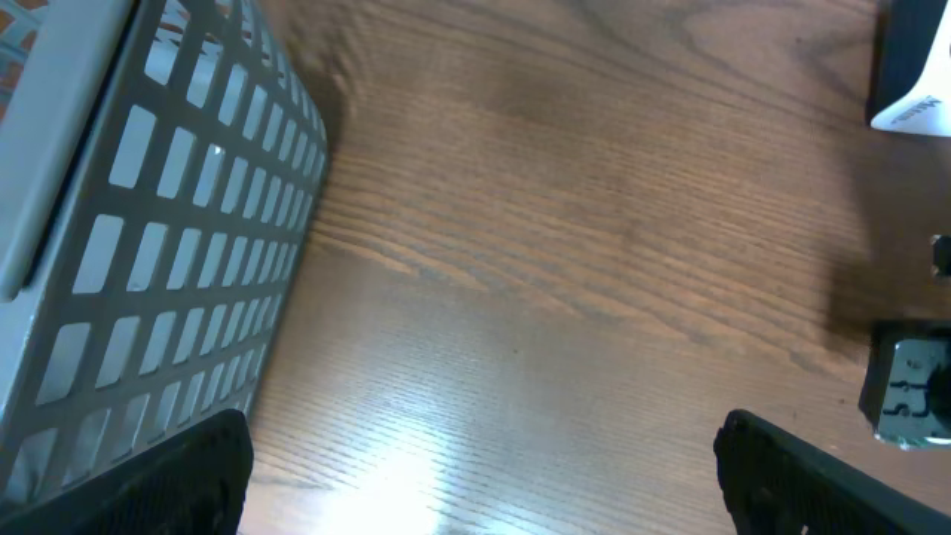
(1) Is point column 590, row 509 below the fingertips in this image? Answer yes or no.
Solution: yes
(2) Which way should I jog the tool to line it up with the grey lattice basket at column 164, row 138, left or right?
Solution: left
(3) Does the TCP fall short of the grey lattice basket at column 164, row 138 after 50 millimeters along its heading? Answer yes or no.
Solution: yes
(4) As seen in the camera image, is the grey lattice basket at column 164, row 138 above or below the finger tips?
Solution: above
